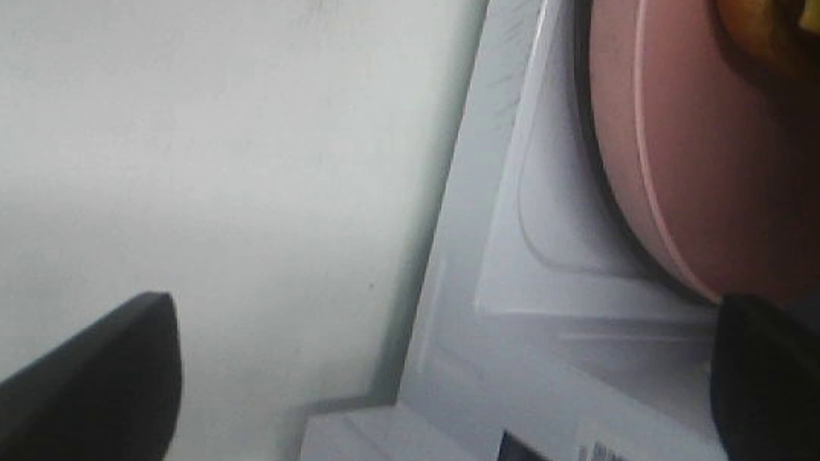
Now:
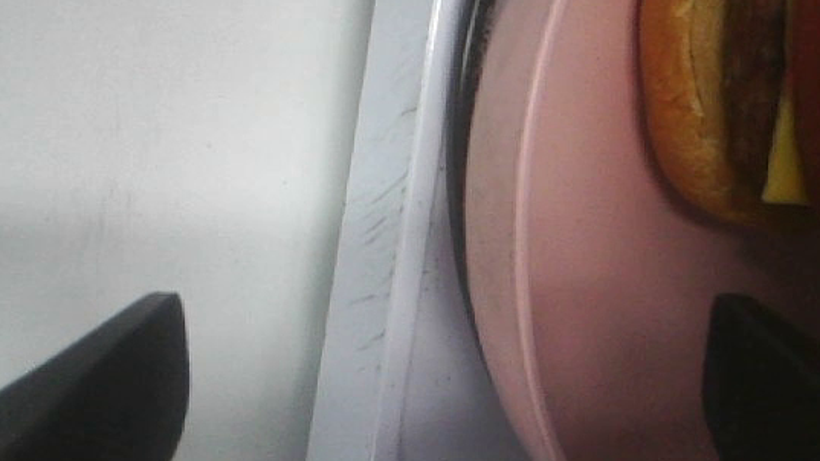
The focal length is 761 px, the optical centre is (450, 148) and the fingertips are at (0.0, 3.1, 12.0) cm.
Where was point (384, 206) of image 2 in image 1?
[522, 12]
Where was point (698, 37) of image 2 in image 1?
out of view
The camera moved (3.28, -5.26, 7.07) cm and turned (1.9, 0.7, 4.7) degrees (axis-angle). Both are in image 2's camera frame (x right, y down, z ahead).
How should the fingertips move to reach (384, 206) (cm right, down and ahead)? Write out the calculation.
Match in image 1: (522, 12)
Lens distortion: small
With the camera's turn undone = (522, 12) rotated by (-1.9, -0.7, -4.7) degrees = (502, 33)
Shift in y = 33 - 206 = -173 px
Pixels from centre = 33 - 148 = -115 px
Depth = (focal length · move down - pixels from centre · move ahead) / shift = (761 · (-5.26) - (-115) · 7.07) / (-173) = (-4002.86 - (-813.05)) / (-173) = -3189.81 / (-173) = 18.4 cm
Right of the camera = (x - centre x) · depth / focal length = (384 - 450) · 18.4 / 761 = -1.6 cm
Down from the camera = (y - centre y) · depth / focal length = (206 - 148) · 18.4 / 761 = 1.4 cm
From the fingertips = (right, down, depth) - fingertips = (-1.6, 1.4, 18.4) - (0.0, 3.1, 12.0) = (-1.6, -1.7, 6.4) cm
Between the fingers? no
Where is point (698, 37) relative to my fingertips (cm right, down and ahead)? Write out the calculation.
Match in image 1: out of view, so can't triangulate
Depth ≈ 18.9 cm
Right of the camera = (x - centre x) · depth / focal length = (698 - 450) · 18.9 / 761 = 6.2 cm
Down from the camera = (y - centre y) · depth / focal length = (37 - 148) · 18.9 / 761 = -2.8 cm
From the fingertips = (right, down, depth) - fingertips = (6.2, -2.8, 18.9) - (0.0, 3.1, 12.0) = (6.2, -5.9, 6.9) cm
Between the fingers? no
